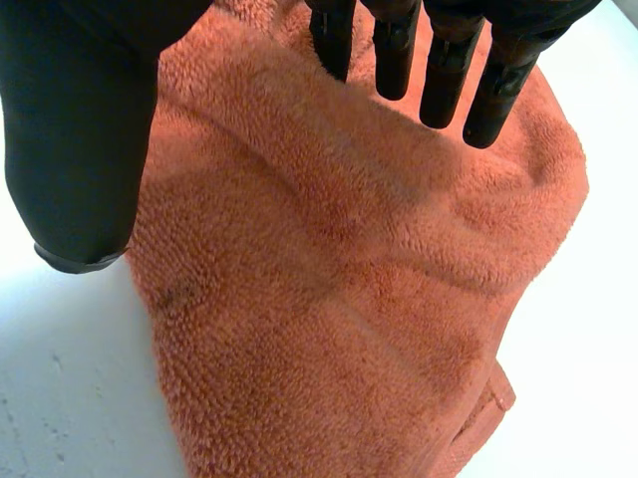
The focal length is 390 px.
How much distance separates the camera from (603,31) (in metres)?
0.484

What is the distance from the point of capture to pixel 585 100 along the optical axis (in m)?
0.360

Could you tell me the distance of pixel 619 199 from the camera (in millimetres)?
300

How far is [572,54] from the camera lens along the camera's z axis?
1.313ft

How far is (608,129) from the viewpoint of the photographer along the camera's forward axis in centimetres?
35.2

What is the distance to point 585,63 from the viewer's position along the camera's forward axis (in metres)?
0.404
